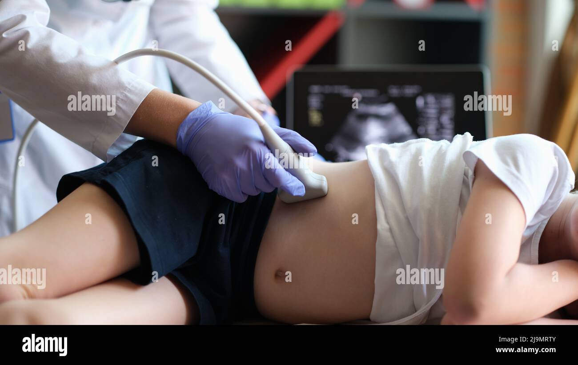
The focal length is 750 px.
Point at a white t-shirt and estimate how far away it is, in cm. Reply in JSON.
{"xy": [440, 206], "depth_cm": 80.4}
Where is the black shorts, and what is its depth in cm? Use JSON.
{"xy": [185, 226], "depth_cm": 78.8}
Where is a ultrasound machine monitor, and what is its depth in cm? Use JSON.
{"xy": [383, 106], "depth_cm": 144.3}
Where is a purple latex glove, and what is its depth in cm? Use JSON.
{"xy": [237, 154], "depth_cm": 79.7}
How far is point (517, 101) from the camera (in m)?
2.016
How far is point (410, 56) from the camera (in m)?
2.160
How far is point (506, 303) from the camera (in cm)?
73.5
